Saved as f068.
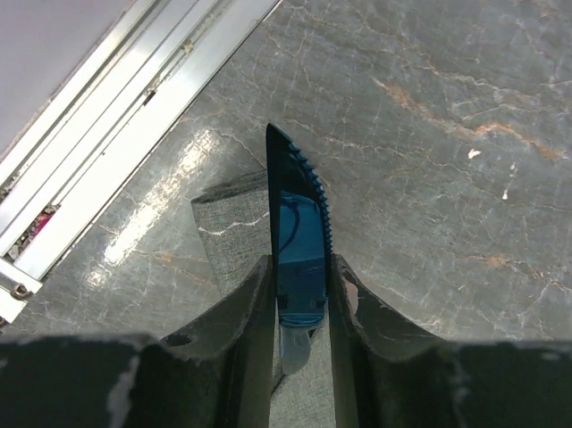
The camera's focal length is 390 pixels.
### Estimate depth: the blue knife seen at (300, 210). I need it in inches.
About 5.0 inches.

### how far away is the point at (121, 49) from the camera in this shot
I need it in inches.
About 10.3 inches.

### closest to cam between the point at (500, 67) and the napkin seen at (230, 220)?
The napkin seen at (230, 220).

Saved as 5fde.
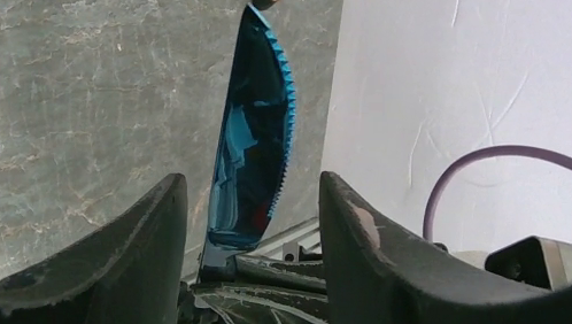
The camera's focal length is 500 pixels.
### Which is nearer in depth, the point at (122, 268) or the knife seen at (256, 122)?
The point at (122, 268).

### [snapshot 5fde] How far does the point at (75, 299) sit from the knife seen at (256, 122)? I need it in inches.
About 4.1 inches.

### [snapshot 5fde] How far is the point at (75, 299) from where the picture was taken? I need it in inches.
About 2.5 inches.

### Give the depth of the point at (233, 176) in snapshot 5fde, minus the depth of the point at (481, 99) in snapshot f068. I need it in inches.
-4.8 inches.

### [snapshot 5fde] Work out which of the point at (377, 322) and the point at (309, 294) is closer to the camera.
The point at (377, 322).

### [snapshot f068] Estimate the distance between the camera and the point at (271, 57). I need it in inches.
About 10.5 inches.

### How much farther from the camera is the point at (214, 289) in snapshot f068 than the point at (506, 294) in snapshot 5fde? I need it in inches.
9.0 inches.

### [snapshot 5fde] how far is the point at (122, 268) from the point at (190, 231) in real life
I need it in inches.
About 17.5 inches.

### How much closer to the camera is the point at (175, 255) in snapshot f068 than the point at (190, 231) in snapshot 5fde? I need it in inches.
9.0 inches.

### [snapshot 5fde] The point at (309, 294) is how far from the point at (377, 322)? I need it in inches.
About 6.4 inches.

